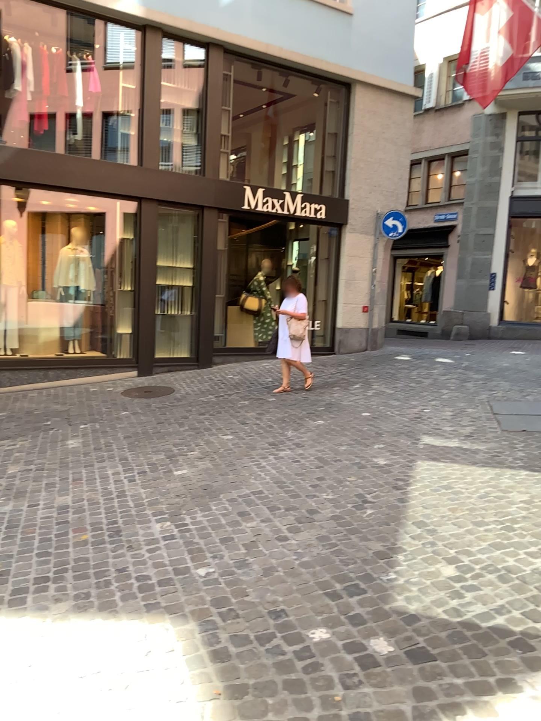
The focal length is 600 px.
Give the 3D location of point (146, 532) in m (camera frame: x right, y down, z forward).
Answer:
(-0.76, 1.05, 3.62)

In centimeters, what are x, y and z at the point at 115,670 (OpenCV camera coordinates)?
(-61, 121, 233)

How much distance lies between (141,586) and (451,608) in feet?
4.85

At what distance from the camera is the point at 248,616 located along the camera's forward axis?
267 centimetres

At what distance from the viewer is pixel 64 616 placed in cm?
272

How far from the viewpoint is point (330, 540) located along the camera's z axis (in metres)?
3.39

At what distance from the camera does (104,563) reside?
10.6 ft

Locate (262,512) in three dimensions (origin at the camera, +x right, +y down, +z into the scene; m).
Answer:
(-0.06, 1.00, 3.88)

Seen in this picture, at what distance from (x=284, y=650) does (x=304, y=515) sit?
4.59 feet

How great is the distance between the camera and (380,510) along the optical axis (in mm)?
3807

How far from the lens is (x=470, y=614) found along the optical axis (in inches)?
102

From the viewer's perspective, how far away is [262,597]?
282 cm

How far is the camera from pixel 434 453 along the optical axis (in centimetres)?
494

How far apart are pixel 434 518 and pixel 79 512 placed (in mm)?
2297

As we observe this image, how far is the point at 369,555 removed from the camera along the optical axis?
126 inches
